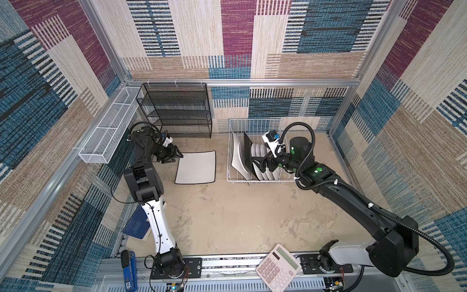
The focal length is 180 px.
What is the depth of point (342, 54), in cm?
87.4
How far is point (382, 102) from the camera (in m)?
0.821
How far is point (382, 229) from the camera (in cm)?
42.0
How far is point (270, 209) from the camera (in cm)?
90.2
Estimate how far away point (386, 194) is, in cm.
82.1
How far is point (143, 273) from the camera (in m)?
0.740
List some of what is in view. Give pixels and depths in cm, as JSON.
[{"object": "blue utility tool", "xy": [128, 258], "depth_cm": 74.4}, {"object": "pink calculator", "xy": [279, 269], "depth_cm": 72.4}, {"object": "aluminium front rail", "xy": [230, 273], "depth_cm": 73.9}]
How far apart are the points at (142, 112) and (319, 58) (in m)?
1.004
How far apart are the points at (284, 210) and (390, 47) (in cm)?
84.5
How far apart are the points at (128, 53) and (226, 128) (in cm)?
65.7
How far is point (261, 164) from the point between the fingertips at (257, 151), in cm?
10.4
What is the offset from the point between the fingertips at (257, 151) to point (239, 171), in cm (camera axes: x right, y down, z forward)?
-7.4, 9.5, 9.6
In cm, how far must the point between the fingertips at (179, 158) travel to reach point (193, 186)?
16.7
